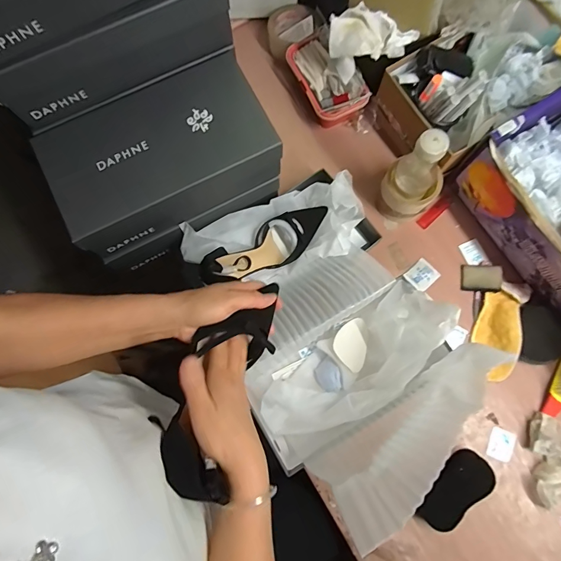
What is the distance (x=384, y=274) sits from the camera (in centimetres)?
57.3

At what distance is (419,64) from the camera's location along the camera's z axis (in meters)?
0.63

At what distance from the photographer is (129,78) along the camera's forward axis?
500 mm

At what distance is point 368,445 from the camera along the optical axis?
0.50 metres

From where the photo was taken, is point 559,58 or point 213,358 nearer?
point 213,358

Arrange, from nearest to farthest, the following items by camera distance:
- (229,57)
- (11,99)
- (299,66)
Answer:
(11,99) → (229,57) → (299,66)

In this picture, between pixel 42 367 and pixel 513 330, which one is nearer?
pixel 42 367

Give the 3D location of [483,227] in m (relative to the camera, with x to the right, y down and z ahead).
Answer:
(0.358, -0.094, 0.667)

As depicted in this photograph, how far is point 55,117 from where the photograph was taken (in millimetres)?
500

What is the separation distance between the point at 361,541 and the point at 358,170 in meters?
0.58

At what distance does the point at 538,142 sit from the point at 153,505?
0.67 m

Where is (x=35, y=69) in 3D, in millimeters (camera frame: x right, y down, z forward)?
(-278, -240, 430)

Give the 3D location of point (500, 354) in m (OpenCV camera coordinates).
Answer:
(0.226, 0.076, 0.388)

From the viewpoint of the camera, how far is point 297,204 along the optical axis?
0.65 meters

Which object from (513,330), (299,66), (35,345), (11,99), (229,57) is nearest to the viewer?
(35,345)

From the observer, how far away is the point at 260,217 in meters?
0.63

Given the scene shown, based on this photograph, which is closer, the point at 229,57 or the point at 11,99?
the point at 11,99

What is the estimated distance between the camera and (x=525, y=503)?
591mm

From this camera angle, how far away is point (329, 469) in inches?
19.60

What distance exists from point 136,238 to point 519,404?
0.66 metres

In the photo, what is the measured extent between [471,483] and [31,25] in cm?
80.5

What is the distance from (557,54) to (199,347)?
0.72 metres

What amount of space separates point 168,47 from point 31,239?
1.27 m
